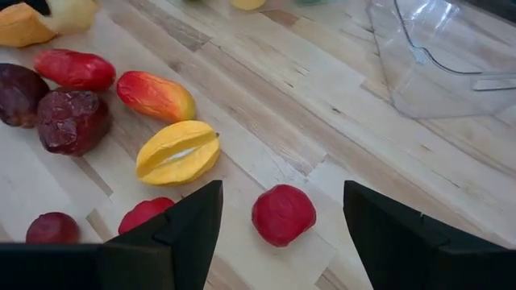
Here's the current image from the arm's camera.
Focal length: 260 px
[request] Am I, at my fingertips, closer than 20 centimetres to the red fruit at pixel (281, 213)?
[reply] yes
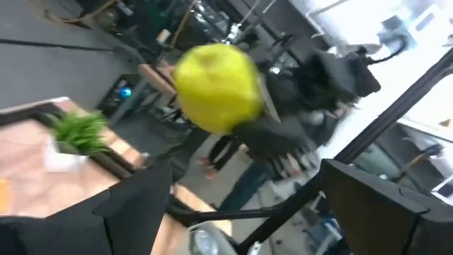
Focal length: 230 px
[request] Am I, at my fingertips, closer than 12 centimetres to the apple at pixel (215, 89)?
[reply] yes
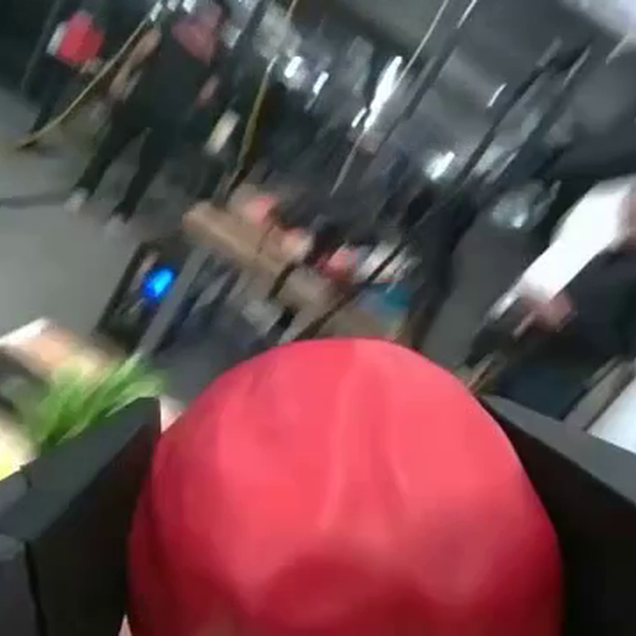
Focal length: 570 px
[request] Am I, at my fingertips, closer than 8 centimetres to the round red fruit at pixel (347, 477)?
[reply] yes
